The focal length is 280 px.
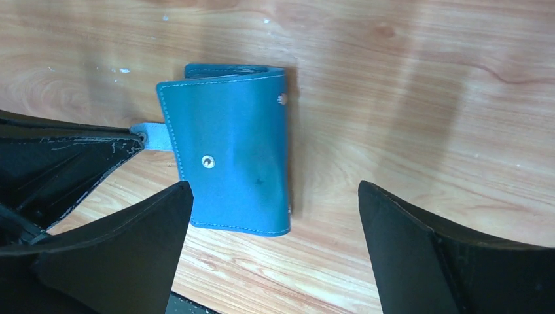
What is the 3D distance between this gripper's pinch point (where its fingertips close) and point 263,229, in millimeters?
47

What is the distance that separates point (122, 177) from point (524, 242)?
287mm

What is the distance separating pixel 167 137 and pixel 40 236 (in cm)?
9.6

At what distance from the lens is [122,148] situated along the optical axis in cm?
19.5

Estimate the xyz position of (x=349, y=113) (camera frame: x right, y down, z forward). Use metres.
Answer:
(0.042, -0.024, 0.159)

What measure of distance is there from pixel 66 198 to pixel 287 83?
15.9cm

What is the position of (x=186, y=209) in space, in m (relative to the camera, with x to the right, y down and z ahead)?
(-0.044, 0.027, 0.142)

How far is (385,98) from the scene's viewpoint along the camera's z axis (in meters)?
0.149

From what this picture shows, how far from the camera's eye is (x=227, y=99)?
0.518 feet

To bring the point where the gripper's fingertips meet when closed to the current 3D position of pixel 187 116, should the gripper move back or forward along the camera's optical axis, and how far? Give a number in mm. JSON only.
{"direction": "forward", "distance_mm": 22}

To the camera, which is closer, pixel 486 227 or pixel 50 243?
pixel 50 243

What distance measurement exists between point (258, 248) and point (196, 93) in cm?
12.7

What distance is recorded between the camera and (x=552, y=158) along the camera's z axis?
13.3 cm

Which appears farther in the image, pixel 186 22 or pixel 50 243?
pixel 186 22

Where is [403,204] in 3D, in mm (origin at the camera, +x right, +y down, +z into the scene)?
(49, 19, 107)

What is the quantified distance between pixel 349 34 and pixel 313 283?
6.85 inches

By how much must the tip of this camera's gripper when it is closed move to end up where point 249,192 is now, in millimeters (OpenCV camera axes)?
(-10, 6, 29)

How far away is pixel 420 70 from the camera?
0.139m

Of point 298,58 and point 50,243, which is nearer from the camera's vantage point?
point 50,243

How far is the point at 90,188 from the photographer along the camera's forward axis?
0.186 metres

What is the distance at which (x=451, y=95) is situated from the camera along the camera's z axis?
138mm

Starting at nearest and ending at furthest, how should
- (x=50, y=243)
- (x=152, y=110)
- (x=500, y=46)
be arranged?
(x=50, y=243), (x=500, y=46), (x=152, y=110)

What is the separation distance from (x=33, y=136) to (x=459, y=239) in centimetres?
20.0

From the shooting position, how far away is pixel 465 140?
14.3cm

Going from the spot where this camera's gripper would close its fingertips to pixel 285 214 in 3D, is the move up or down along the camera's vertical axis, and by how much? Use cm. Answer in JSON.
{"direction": "down", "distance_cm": 2.1}

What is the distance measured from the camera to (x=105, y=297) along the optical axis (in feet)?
0.246

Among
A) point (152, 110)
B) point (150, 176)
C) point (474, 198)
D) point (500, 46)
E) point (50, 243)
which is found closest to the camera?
point (50, 243)
